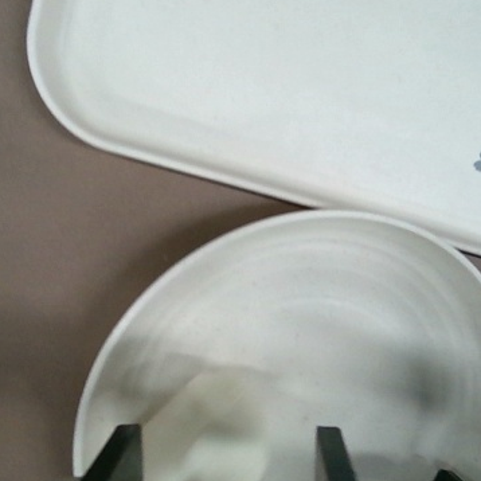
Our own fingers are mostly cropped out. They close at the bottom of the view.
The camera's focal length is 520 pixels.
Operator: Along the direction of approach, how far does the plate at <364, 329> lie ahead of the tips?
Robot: approximately 7.3cm
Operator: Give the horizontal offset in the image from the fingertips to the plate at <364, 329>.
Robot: 5.7cm to the right
